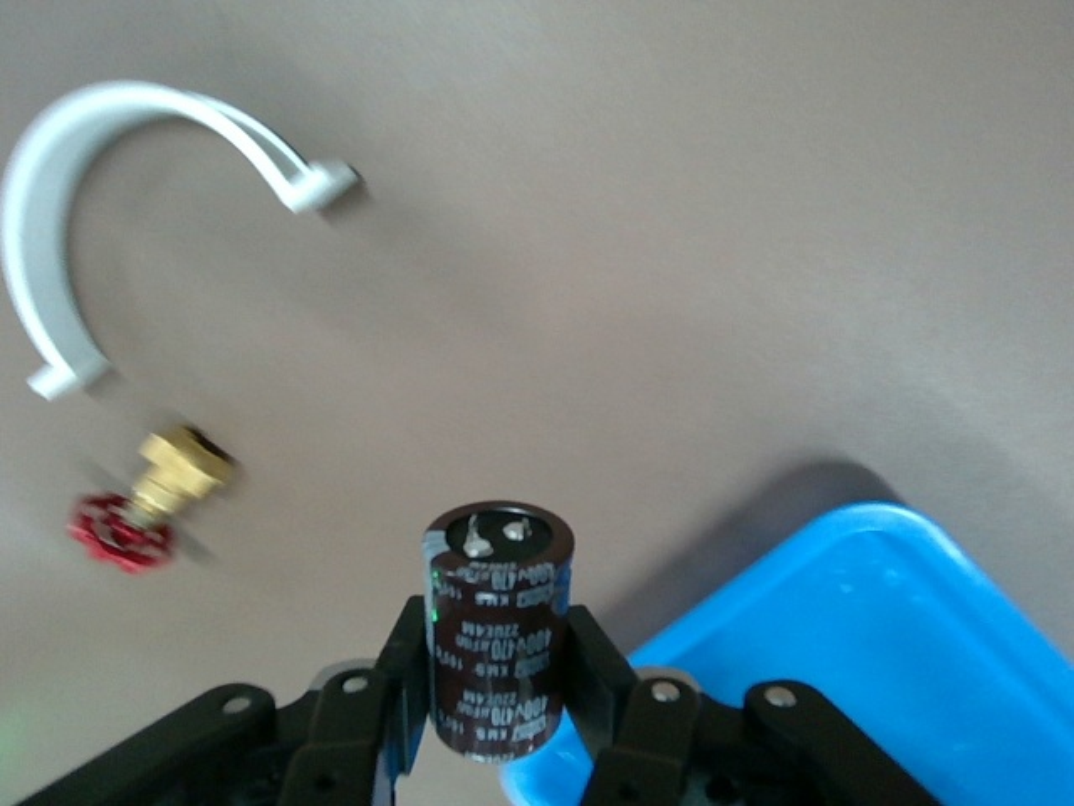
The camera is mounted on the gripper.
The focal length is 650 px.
What distance separates the capacitor at 497,554 from the curved white clip at 88,118?
=> Approximately 29.5 cm
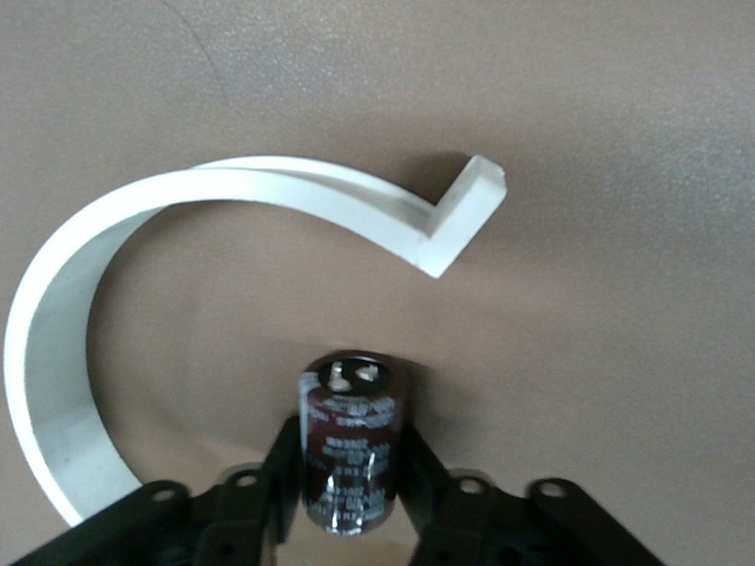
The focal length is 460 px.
What distance separates the curved white strip at 79,471 from the capacitor at 352,392?
=> Approximately 10.5 cm
